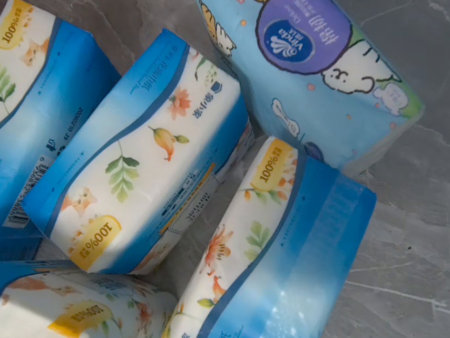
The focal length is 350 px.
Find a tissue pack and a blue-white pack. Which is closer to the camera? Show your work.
Tissue pack: pixel (38, 80), depth ≈ 21.6 cm
Blue-white pack: pixel (253, 311), depth ≈ 17.8 cm
Depths: 17.8 < 21.6
Closer to the camera: blue-white pack
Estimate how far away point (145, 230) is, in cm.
20.1
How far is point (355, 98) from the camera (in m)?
0.179
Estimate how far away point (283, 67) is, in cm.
18.6
